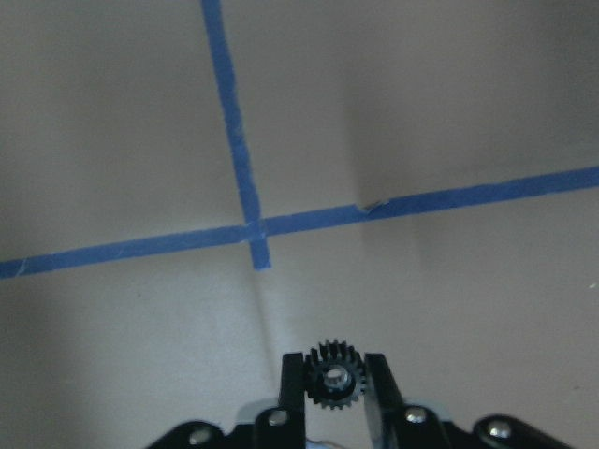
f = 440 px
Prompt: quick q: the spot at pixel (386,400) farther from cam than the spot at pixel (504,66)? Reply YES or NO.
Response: NO.

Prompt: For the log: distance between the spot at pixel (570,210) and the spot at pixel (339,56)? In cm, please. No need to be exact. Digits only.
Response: 14

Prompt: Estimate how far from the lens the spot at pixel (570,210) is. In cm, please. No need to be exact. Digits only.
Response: 21

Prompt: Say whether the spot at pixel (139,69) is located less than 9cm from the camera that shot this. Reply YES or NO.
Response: NO.

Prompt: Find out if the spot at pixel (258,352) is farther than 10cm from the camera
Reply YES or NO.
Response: YES.

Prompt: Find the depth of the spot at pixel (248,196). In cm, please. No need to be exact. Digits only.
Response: 23

